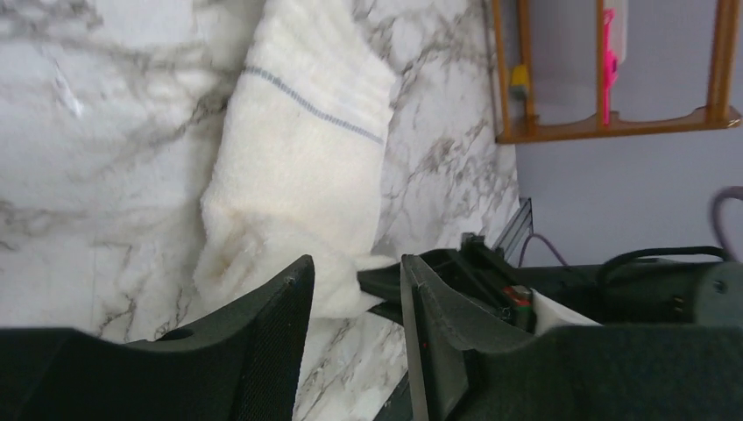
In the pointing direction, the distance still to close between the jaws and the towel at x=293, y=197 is 86 mm.
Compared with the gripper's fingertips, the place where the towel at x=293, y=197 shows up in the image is higher.
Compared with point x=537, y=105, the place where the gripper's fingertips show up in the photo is lower.
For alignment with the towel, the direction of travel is left.
